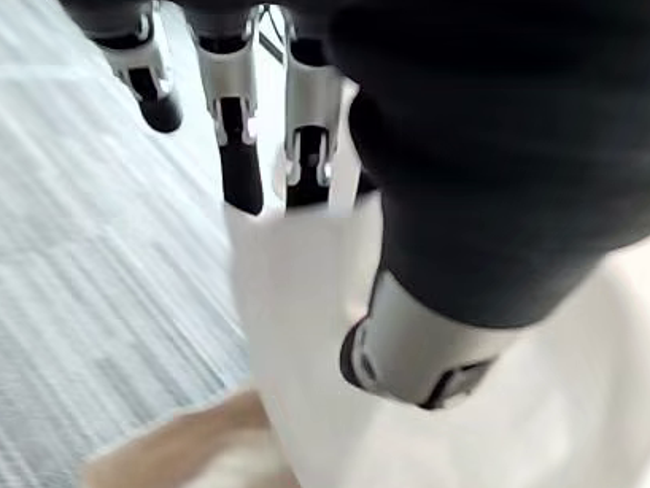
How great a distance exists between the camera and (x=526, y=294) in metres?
0.067

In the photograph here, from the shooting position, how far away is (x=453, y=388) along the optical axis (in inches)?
3.48

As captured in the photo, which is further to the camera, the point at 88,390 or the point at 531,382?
the point at 88,390

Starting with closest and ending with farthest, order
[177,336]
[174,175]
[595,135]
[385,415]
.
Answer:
[595,135] < [385,415] < [177,336] < [174,175]

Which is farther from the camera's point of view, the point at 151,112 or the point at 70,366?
the point at 70,366

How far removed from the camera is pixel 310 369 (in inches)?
6.31

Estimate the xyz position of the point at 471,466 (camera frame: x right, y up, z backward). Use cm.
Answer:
(5.8, -8.9, -20.4)

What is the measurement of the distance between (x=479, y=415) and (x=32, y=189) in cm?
89.5

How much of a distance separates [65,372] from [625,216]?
771 mm

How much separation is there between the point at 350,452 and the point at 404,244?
0.136 m

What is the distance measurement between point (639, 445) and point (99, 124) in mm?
1156

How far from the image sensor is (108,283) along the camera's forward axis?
0.824 m

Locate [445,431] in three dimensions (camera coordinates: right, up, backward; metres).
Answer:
(0.048, -0.075, -0.204)

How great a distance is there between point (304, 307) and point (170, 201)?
38.89 inches

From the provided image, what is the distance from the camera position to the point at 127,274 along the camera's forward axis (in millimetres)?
862

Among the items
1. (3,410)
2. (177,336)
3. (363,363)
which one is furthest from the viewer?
(177,336)

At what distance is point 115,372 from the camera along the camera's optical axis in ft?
2.401

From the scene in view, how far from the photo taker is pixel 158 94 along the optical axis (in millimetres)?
141

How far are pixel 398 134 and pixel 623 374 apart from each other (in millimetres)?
197

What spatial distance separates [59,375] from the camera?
676 mm

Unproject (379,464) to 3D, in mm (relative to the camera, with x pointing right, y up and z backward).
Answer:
(19, -82, -186)

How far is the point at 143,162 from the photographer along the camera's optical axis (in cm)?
109.4
